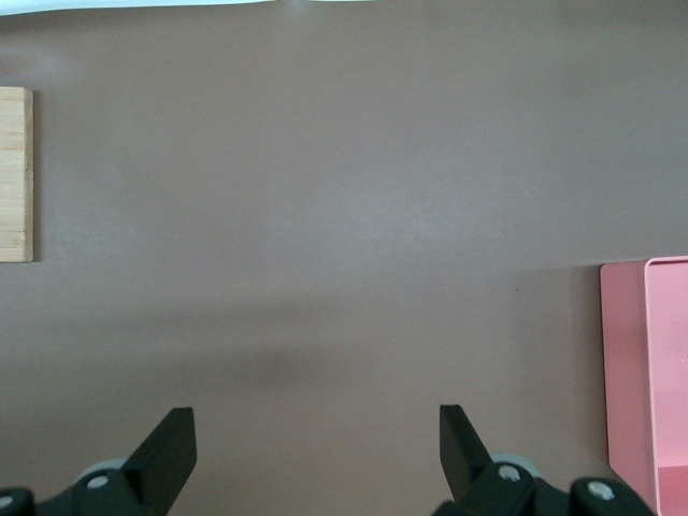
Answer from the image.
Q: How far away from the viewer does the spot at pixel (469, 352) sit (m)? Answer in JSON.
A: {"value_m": 0.60}
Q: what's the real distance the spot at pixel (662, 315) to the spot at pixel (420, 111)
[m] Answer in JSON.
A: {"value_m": 0.46}
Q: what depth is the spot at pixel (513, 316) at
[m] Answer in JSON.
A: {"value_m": 0.60}
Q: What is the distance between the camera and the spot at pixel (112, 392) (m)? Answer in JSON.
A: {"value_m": 0.58}
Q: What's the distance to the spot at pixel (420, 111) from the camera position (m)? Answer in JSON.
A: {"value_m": 0.59}
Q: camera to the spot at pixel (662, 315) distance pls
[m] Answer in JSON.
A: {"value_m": 0.60}
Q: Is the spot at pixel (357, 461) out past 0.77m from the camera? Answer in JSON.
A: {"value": false}
